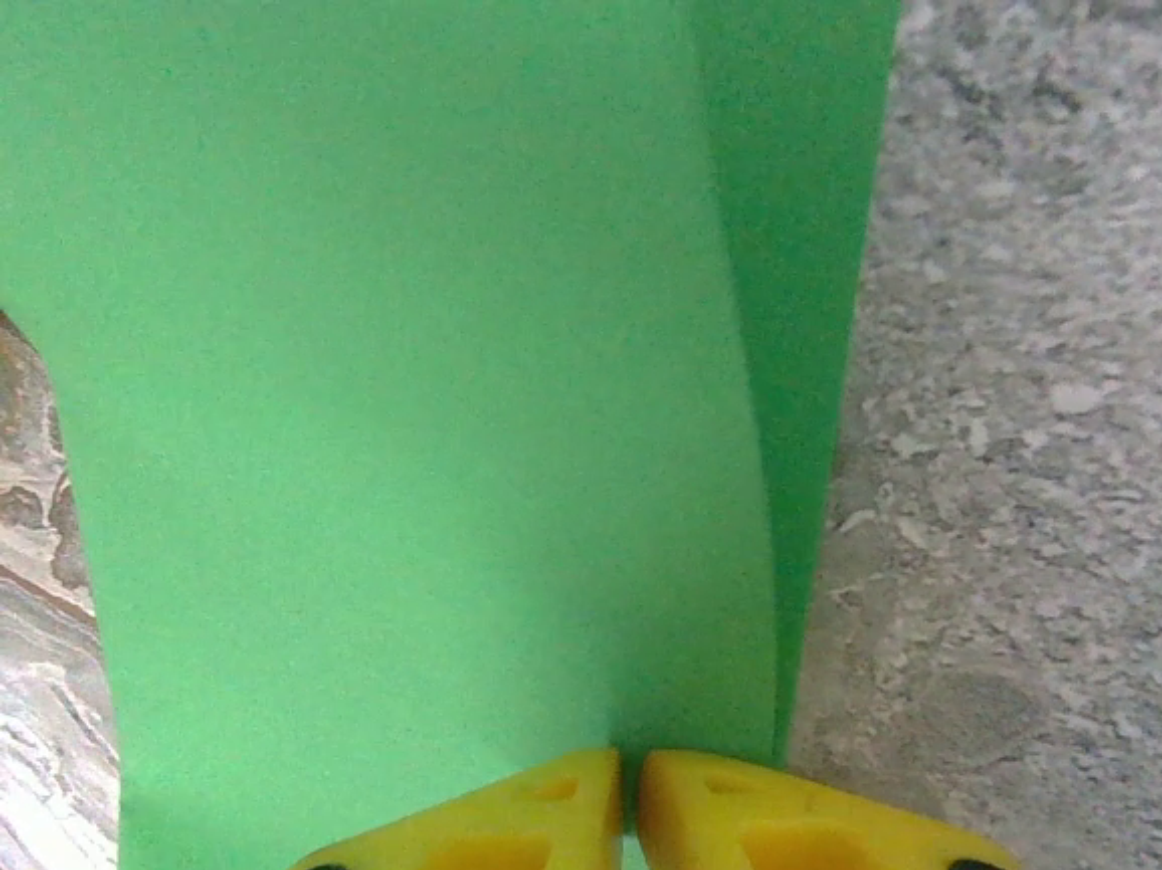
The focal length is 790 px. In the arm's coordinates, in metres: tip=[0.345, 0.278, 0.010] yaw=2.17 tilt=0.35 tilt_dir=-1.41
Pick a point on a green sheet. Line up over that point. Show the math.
Green sheet: at (435, 310)
Where the gripper would land: (654, 780)
Error right in the image ≈ -0.021 m
Error up in the image ≈ 0.056 m
Image right, in the arm's axes = (cos(yaw), sin(yaw)) = (cos(2.17), sin(2.17)) = (-0.564, 0.826)
Image up, in the arm's axes = (-sin(yaw), cos(yaw)) = (-0.826, -0.564)
Move = error right × image right + error up × image up = -0.021 × (-0.564, 0.826) + 0.056 × (-0.826, -0.564) = (-0.034, -0.049) m
Target = tip + move = (0.345, 0.278) + (-0.034, -0.049) = (0.311, 0.229) m
Length of the move = √((-0.034)² + (-0.049)²) = 0.060 m
Lined up before the move (within 0.02 m)? 0.060 ≥ 0.02, so no
